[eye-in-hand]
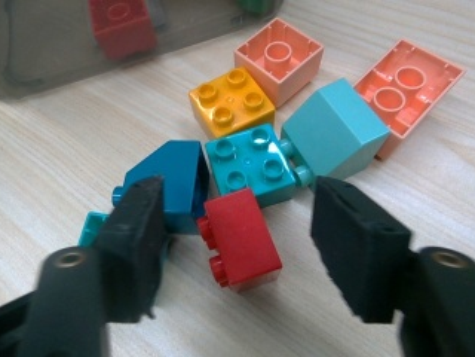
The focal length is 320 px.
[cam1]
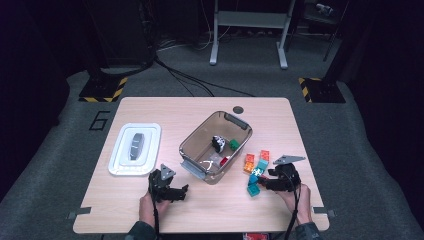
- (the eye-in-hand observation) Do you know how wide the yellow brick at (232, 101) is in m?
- 0.034 m, roughly.
